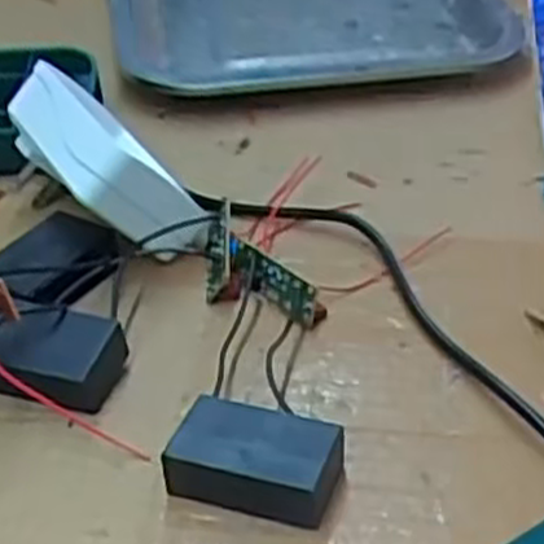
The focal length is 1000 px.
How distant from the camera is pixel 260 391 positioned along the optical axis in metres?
0.33

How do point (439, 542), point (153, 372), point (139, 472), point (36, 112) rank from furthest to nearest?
point (36, 112)
point (153, 372)
point (139, 472)
point (439, 542)

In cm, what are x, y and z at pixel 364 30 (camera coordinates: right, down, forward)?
(5.3, -13.5, 57.1)

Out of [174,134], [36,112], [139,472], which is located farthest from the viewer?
[174,134]

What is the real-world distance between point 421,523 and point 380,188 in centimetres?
19.1

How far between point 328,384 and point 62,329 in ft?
0.30

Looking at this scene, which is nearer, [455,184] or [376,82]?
[455,184]

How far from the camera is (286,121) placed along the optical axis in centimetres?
48.0

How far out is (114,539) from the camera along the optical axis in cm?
29.2

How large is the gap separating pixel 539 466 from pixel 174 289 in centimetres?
15.7

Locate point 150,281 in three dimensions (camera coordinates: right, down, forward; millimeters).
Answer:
(-46, 4, 387)

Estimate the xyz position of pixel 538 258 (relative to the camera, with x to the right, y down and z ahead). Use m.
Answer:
(0.106, -0.006, 0.391)

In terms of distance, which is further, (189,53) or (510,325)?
(189,53)

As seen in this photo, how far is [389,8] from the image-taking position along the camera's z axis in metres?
0.61

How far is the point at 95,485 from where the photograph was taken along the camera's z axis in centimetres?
30.8

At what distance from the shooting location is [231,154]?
1.561 ft

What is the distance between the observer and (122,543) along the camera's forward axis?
0.29 metres

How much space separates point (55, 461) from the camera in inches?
12.48

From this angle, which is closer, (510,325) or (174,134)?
(510,325)

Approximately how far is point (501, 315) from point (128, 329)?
5.44 inches

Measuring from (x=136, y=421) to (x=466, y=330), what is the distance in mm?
121

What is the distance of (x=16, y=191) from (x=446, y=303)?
195 mm

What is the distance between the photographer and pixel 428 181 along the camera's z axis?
44.6 cm
